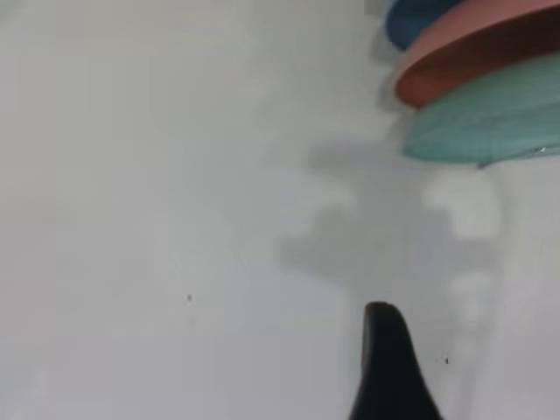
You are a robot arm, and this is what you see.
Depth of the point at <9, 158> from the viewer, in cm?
50.2 cm or so.
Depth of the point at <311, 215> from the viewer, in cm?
44.3 cm or so.
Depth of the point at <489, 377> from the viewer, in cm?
41.8 cm or so.
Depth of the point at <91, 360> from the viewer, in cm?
49.5 cm or so.
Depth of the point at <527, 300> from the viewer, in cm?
40.9 cm or so.
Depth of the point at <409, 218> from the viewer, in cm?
42.5 cm or so.
